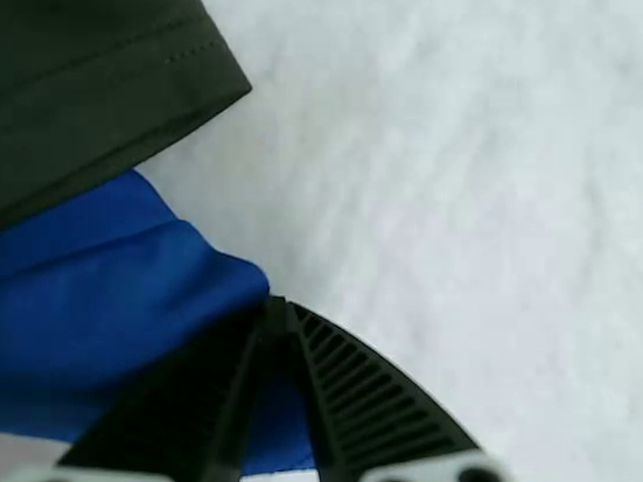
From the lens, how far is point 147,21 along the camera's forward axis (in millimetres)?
100

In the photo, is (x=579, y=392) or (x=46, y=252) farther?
(x=579, y=392)

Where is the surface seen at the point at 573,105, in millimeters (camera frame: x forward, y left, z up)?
(123, -57, 31)

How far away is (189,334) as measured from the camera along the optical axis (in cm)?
10.9

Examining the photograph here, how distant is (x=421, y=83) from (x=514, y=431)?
8.9 centimetres

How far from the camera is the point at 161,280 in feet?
0.347

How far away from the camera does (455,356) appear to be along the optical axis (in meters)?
0.134

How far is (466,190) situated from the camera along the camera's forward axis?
0.412ft

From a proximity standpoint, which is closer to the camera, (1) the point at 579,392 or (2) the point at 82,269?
(2) the point at 82,269

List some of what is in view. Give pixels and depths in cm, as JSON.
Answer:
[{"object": "blue shirt", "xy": [68, 297], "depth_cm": 9.7}]

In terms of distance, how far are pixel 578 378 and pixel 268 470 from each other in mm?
78

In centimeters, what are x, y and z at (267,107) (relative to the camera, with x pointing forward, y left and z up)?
(12.1, 1.2, 3.1)

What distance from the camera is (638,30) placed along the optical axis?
0.120 m

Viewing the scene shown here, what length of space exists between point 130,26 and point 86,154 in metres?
0.026

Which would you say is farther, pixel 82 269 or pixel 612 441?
pixel 612 441

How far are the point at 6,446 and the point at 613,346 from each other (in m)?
0.156

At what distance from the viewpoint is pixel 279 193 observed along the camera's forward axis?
0.125 m

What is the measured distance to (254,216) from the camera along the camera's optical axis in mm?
126
